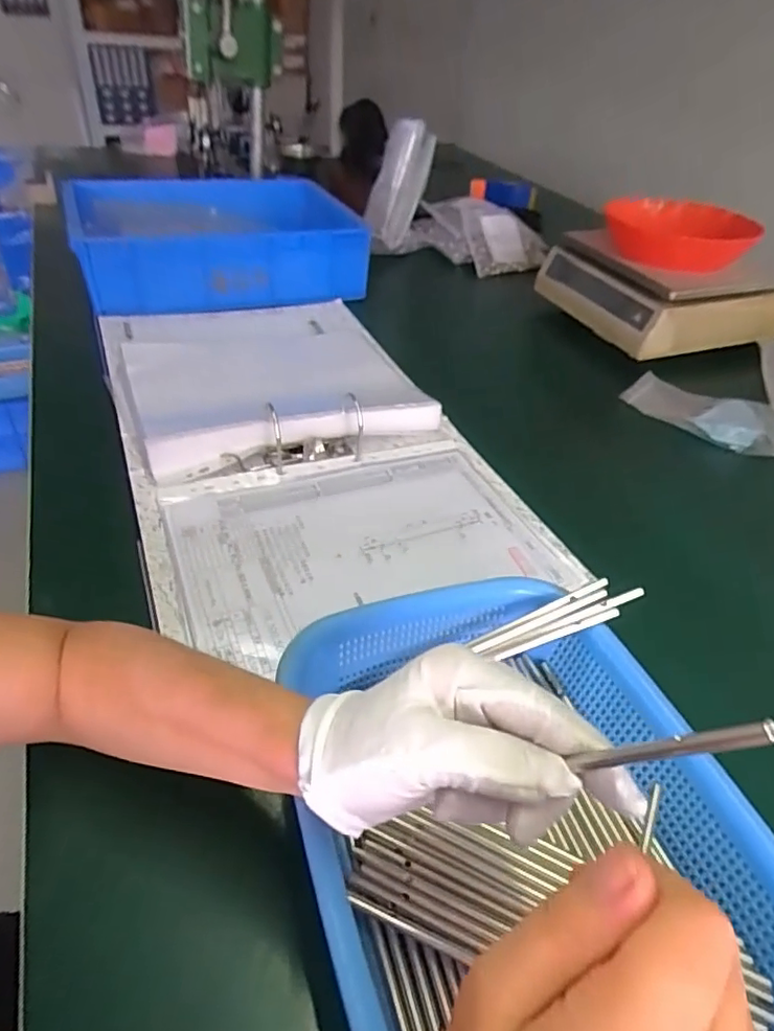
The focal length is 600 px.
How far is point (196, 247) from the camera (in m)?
0.843
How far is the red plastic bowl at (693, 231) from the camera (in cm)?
87.3
